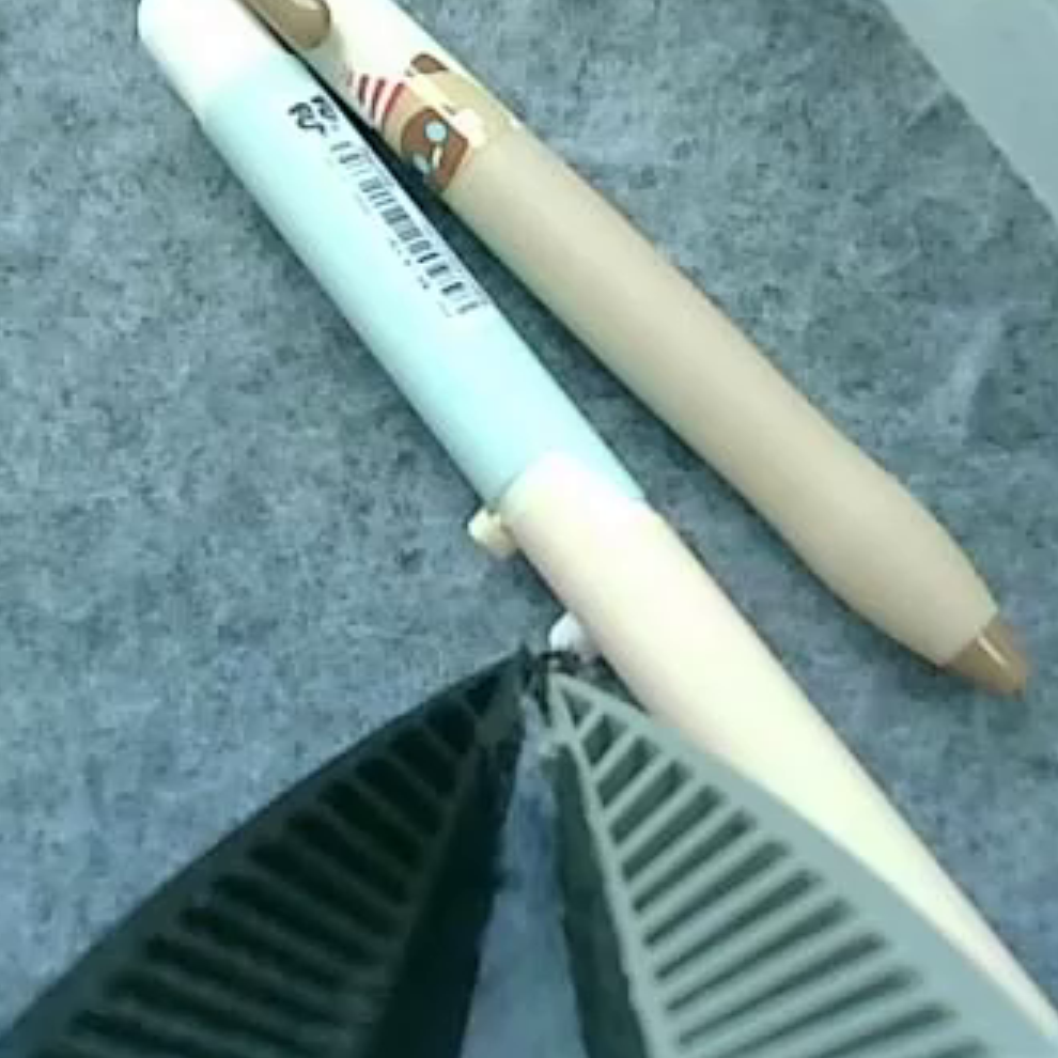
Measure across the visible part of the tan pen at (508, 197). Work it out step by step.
Physical size ~ 1.0 cm
Endpoints: (477, 229), (554, 152)
Apparent size = sqrt((554 - 477)**2 + (229 - 152)**2) = 109 px
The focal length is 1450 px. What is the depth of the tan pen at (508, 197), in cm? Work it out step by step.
Depth = focal length * physical size / apparent size = 1450 * 1.0 / 109 = 13.3 cm
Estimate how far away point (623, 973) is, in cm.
9.7
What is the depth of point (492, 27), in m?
0.147
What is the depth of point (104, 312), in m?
0.154
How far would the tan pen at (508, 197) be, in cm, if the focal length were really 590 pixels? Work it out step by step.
Depth = focal length * physical size / apparent size = 590 * 1.0 / 109 = 5.4 cm
